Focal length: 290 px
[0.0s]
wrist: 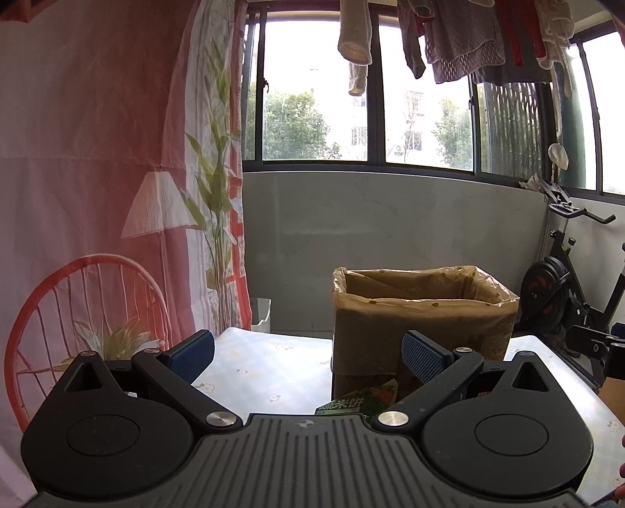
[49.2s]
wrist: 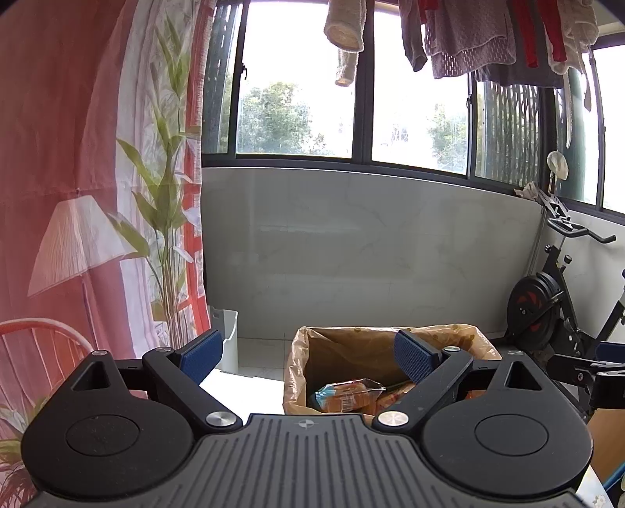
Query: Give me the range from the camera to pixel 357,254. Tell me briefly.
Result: Roughly 159.5 cm.
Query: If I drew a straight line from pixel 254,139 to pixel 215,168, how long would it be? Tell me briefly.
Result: Close to 28.7 cm.
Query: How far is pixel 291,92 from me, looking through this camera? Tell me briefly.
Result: Looks like 144.7 cm.
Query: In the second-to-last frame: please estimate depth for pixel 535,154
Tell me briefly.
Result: Somewhere near 169.0 cm.
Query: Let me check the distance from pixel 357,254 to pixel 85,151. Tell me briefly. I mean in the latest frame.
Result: 141.4 cm or so.
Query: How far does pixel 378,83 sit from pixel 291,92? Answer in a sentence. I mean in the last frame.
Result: It comes to 50.9 cm.
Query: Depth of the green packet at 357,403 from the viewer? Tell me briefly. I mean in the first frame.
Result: About 37.1 cm.
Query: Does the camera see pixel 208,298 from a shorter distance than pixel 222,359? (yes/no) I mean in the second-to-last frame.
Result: No
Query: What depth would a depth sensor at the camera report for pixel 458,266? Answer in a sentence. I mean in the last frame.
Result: The camera is 164.4 cm from pixel 458,266.
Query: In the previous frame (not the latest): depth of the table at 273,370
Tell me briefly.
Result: Approximately 61.1 cm.
